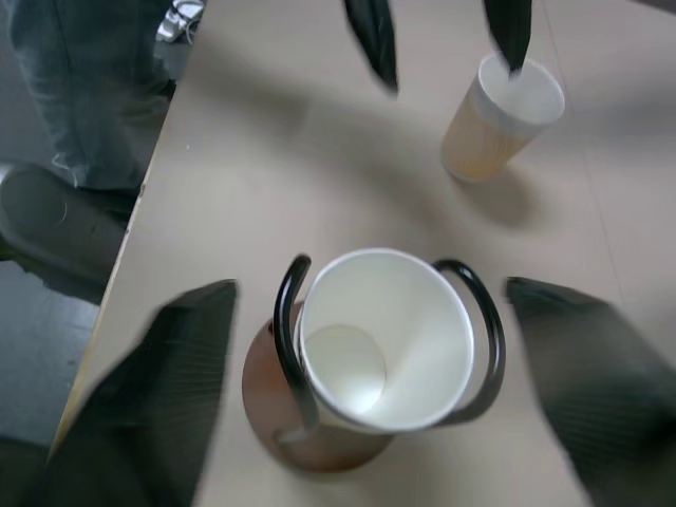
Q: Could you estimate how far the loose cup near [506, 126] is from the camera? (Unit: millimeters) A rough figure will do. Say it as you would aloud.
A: Three hundred four millimetres.
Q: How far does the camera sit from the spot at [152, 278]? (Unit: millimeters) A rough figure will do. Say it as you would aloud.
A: Two hundred sixty-nine millimetres.
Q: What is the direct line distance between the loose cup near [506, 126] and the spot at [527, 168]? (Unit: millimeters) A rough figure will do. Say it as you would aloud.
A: One hundred twelve millimetres.
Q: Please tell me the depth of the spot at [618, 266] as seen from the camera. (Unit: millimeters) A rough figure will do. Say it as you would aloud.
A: Three hundred seventy-three millimetres.
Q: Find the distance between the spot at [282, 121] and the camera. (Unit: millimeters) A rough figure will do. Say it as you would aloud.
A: Three hundred forty-eight millimetres.
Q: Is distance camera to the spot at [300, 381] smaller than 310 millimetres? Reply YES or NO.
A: YES.
